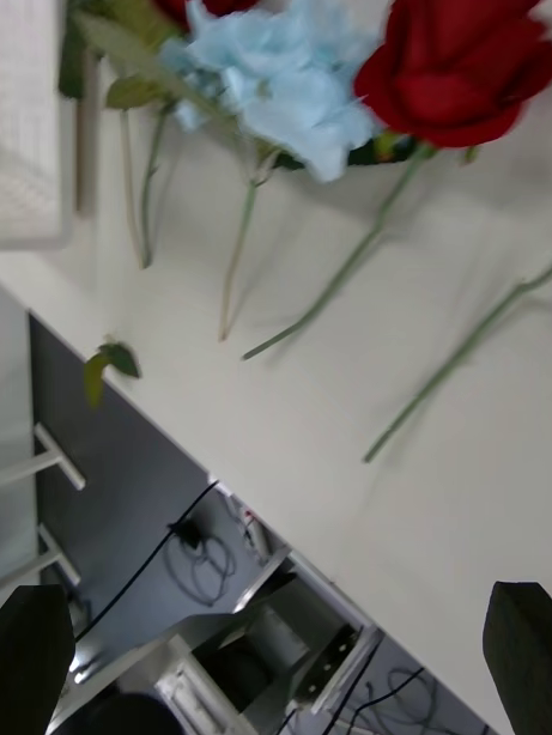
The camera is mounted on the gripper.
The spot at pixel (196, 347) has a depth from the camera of 50.6 centimeters.
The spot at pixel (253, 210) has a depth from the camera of 40.0 centimeters.
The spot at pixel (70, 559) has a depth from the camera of 336.2 centimeters.
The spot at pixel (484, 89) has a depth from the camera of 20.9 centimeters.
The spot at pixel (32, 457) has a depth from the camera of 316.0 centimeters.
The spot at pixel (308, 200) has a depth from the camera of 36.1 centimeters.
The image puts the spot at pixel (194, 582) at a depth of 207.9 centimeters.
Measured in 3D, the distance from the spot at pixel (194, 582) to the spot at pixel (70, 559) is 176.5 centimeters.
